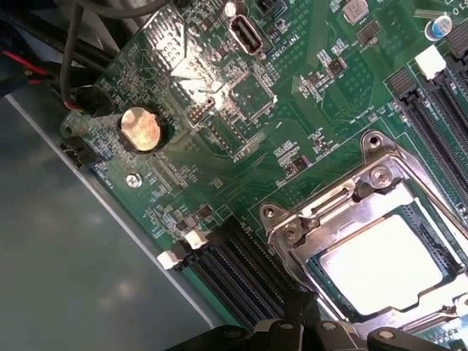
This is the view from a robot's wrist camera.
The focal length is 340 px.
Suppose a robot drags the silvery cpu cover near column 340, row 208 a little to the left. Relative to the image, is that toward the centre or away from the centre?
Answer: Toward the centre
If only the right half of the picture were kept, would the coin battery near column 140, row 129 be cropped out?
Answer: Yes
